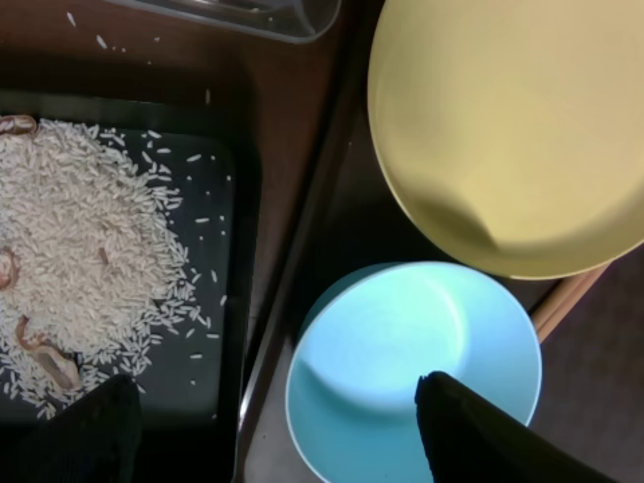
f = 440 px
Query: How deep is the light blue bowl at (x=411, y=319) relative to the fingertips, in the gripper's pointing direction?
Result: Approx. 12.2 cm.
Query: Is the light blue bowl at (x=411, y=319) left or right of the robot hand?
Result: Right, that's it.
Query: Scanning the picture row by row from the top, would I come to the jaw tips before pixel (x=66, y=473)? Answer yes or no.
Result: Yes.
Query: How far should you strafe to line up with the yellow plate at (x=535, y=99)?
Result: 13.2 cm right.
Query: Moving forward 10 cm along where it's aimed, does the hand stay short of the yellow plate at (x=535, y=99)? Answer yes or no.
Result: Yes.
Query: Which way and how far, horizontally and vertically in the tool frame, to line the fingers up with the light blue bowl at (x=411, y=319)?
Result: Go 7.4 cm right and 6.9 cm down.
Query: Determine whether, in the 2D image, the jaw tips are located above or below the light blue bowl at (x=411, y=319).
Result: The jaw tips appear below the light blue bowl at (x=411, y=319) in the 2D image.
